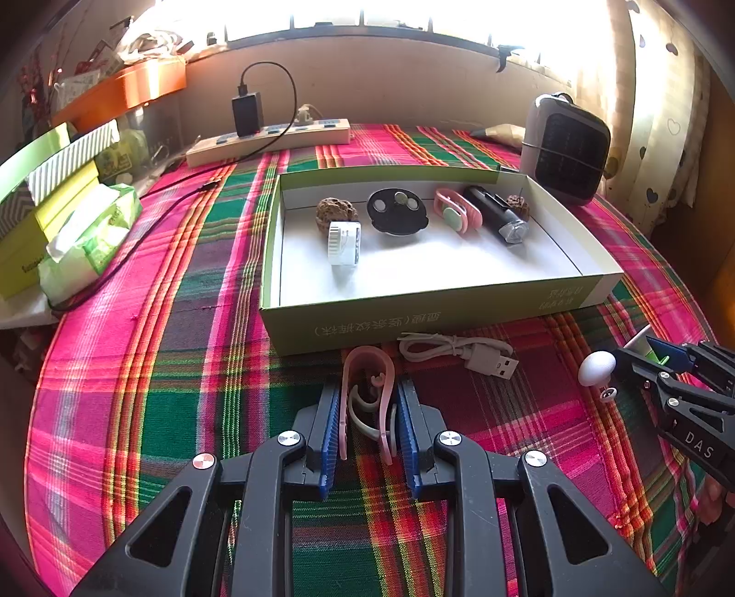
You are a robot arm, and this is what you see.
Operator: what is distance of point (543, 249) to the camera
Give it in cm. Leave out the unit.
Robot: 20.8
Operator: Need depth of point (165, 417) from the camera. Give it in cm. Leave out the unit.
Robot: 11.3
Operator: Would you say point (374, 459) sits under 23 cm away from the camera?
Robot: Yes.
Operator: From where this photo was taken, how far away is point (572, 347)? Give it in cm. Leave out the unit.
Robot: 14.7
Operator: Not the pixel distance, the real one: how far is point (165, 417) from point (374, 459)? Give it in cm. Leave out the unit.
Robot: 10.9
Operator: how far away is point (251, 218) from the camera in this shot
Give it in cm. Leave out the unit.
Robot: 22.2
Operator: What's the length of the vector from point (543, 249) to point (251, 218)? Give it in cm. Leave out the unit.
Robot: 25.6
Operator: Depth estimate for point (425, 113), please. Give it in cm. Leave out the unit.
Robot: 49.4
